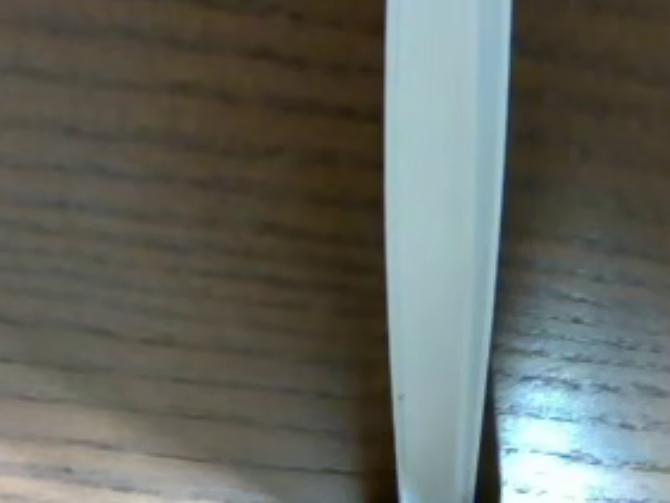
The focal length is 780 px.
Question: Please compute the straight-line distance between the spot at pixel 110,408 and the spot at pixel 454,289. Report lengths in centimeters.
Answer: 4.1 centimeters or so.

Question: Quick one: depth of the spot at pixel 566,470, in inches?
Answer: Looks like 3.5 inches.

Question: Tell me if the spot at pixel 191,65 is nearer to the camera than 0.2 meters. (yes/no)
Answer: yes

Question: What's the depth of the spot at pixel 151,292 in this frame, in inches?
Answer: The camera is 3.3 inches from the spot at pixel 151,292.

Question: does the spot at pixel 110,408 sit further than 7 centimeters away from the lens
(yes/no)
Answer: yes

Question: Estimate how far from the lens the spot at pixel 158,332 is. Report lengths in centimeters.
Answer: That's 8.5 centimeters.

